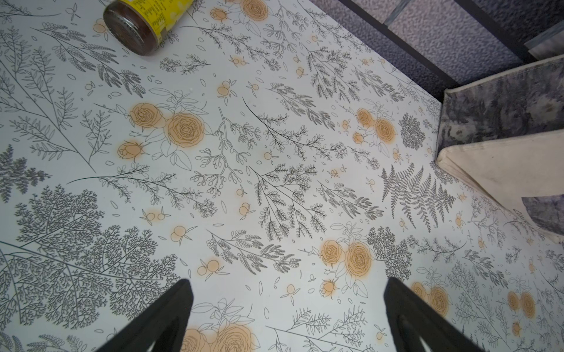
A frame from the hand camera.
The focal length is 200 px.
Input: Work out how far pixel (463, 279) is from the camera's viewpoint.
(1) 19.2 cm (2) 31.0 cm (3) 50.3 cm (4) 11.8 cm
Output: (2)
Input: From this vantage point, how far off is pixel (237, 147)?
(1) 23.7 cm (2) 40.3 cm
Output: (1)
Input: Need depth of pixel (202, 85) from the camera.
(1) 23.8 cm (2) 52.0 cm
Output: (1)
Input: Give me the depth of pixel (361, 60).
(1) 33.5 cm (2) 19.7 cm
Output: (1)
